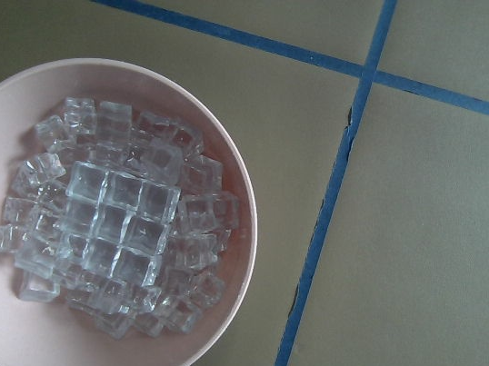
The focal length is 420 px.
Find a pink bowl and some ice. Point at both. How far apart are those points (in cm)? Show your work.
Pink bowl: pixel (47, 345), depth ≈ 28.8 cm
Ice: pixel (39, 290), depth ≈ 29.9 cm
Gap across the image ≈ 3.8 cm
Depth gap = 29.9 − 28.8 = 1.1 cm
Total distance = √(gap across the image² + depth gap²) = √(3.8² + 1.1²) = 4.0 cm
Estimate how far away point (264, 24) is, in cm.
33.6
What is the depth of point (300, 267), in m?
0.34
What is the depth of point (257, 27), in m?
0.34
